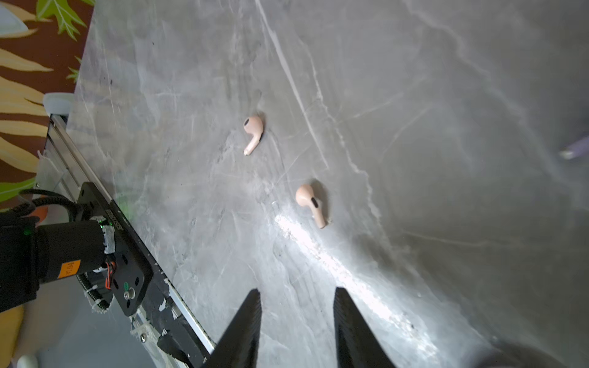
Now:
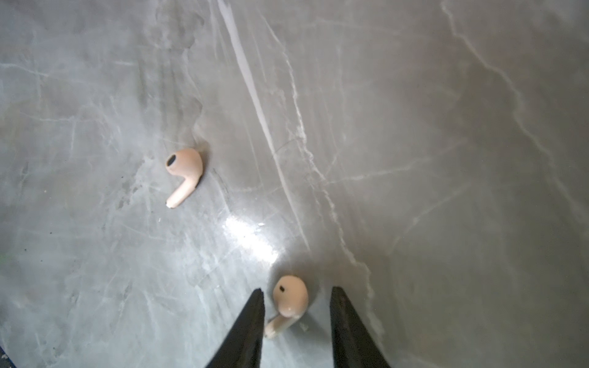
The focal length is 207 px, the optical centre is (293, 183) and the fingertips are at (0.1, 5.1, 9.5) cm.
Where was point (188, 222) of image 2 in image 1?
[255, 163]
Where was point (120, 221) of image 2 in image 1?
[218, 171]
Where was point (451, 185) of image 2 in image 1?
[418, 108]
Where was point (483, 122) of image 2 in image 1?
[436, 62]
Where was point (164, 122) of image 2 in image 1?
[240, 106]
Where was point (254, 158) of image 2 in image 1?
[292, 117]
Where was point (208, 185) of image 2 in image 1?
[266, 139]
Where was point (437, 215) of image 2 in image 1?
[411, 130]
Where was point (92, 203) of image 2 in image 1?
[203, 163]
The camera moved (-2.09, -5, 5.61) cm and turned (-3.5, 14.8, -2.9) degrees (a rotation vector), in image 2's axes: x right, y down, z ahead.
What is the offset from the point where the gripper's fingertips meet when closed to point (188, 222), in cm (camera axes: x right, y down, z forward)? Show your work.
Match in image 1: (255, 163)
Lens distortion: small
With the camera's turn undone = (255, 163) rotated by (3.5, -14.8, 2.9) degrees = (197, 144)
Parallax in y = 144 − 222 = -78 px
Pixels from centre = 144 − 183 = -39 px
Depth = (focal length × move down − pixels from centre × move ahead) / parallax = (207 × (-5) − (-39) × 5.61) / (-78) = (-1035 − (-218.79)) / (-78) = -816.21 / (-78) = 10.5 cm
Right of the camera ≈ -5.3 cm
Down from the camera ≈ 1.8 cm
Offset = (right, down, depth) − fingertips = (-5.3, 1.8, 10.5) − (0.1, 5.1, 9.5) = (-5.4, -3.3, 1.0) cm
Between the fingers? no
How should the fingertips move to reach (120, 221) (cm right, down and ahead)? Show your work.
Match in image 1: (218, 171)
Lens distortion: small
With the camera's turn undone = (218, 171) rotated by (3.5, -14.8, 2.9) degrees = (150, 150)
Parallax in y = 150 − 221 = -71 px
Pixels from centre = 150 − 183 = -33 px
Depth = (focal length × move down − pixels from centre × move ahead) / parallax = (207 × (-5) − (-33) × 5.61) / (-71) = (-1035 − (-185.13)) / (-71) = -849.87 / (-71) = 12.0 cm
Right of the camera = (x − centre x) × depth / focal length = (120 − 293) × 12.0 / 207 = -10.0 cm
Down from the camera = (y − centre y) × depth / focal length = (221 − 183) × 12.0 / 207 = 2.2 cm
Offset = (right, down, depth) − fingertips = (-10.0, 2.2, 12.0) − (0.1, 5.1, 9.5) = (-10.1, -2.9, 2.5) cm
Between the fingers? no
